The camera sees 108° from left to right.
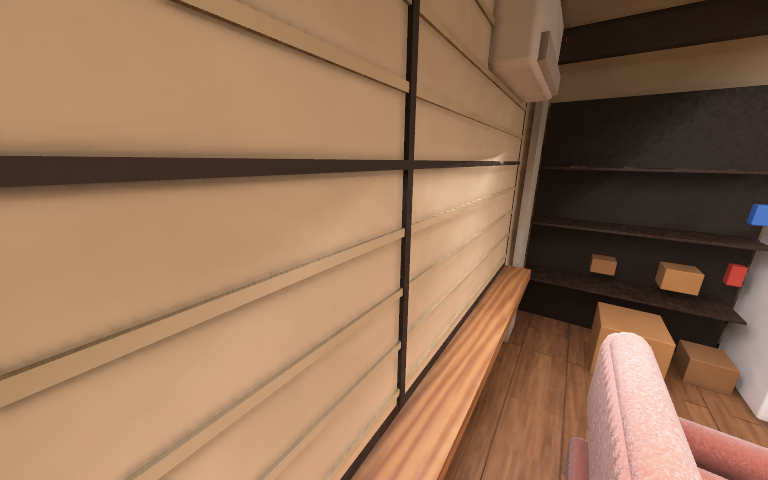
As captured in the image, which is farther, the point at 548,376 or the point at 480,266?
the point at 548,376

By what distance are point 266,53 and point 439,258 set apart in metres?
0.859

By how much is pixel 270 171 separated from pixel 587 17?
9.162ft

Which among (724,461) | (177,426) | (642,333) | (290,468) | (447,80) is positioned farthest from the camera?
(642,333)

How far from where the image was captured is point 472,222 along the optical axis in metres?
1.389

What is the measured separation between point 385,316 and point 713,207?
9.969 feet

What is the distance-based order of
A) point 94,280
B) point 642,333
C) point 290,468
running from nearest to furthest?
point 94,280 → point 290,468 → point 642,333

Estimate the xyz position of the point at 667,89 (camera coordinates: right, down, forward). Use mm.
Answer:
(2404, -1276, 2397)

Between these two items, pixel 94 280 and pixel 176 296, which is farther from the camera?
pixel 176 296

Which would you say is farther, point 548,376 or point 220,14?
point 548,376

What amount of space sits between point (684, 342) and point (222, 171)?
11.511ft

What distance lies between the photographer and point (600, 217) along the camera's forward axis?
8.776 ft

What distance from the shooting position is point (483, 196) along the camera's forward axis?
1481 millimetres

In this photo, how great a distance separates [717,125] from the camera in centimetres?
215.3

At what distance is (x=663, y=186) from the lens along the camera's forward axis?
2391 millimetres

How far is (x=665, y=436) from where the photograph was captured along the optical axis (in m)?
0.755

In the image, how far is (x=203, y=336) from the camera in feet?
1.274

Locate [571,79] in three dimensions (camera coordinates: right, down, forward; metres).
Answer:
(1.812, -1.551, 2.732)

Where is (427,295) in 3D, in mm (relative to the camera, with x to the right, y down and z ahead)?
(162, 206, 1050)

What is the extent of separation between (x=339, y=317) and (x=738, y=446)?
1831 mm

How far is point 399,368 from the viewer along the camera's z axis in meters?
0.928

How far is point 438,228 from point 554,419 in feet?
5.854

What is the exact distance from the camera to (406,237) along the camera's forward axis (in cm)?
80.5
